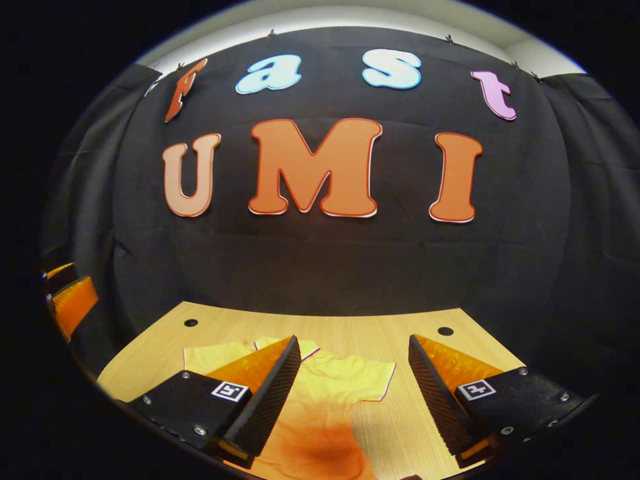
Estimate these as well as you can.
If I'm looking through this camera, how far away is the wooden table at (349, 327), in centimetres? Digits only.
59.0

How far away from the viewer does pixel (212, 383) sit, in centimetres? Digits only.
6.9

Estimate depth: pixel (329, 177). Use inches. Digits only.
20.6

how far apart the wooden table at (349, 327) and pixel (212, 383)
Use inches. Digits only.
23.0

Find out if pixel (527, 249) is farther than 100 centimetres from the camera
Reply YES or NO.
NO

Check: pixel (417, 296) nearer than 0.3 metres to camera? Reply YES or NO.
NO

